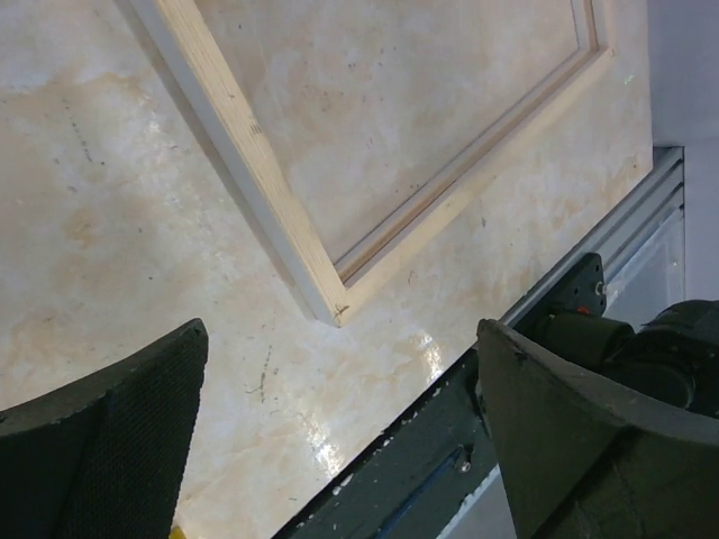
Operator: When you look at this picture and think about how far things are from the camera, which would you say is nearer, the surface at (573, 428) or the surface at (19, 104)?
Robot: the surface at (573, 428)
Operator: Roughly how much farther back than the surface at (628, 468) is the surface at (325, 394)?
Robot: 0.218 m
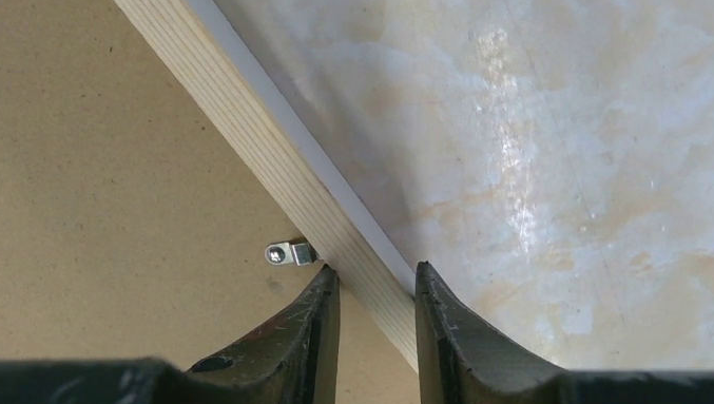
Operator: When you look at this picture and think about how far things are from the camera, which would you say is nearer, the surface at (186, 10) or the surface at (655, 222)?
Robot: the surface at (186, 10)
Operator: Roughly how much farther back than the surface at (386, 2) is the surface at (273, 243)?
Robot: 0.028 m
